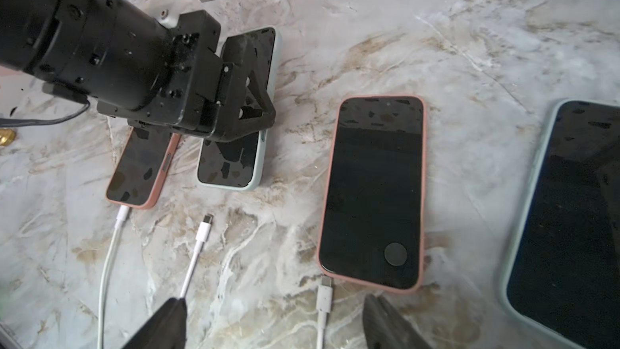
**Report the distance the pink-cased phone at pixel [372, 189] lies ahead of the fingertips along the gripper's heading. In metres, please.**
approximately 0.116 m

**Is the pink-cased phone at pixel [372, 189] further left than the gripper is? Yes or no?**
no

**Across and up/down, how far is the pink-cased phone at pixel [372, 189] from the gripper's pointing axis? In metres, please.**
right: 0.073 m; down: 0.027 m

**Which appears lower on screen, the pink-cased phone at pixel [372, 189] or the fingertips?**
the fingertips

